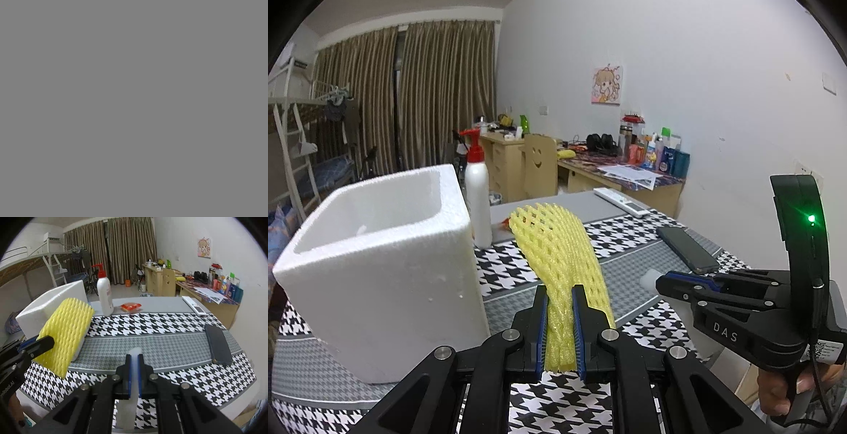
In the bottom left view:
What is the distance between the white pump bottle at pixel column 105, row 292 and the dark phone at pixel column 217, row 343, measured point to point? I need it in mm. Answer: 400 millimeters
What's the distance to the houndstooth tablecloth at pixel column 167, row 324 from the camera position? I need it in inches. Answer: 13.1 inches
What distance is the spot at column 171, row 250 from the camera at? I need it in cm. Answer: 176.1 centimeters
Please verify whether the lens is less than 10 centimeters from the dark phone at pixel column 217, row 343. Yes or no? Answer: No
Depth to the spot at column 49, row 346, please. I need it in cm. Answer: 9.6 centimeters
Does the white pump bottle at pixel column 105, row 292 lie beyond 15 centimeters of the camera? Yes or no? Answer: Yes
